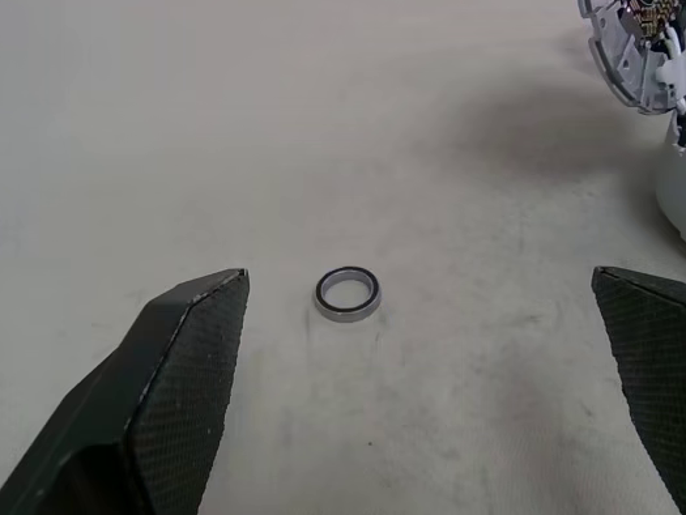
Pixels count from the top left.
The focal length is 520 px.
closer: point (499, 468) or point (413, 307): point (499, 468)
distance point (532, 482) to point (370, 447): 3.5 cm
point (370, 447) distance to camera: 11.7 cm
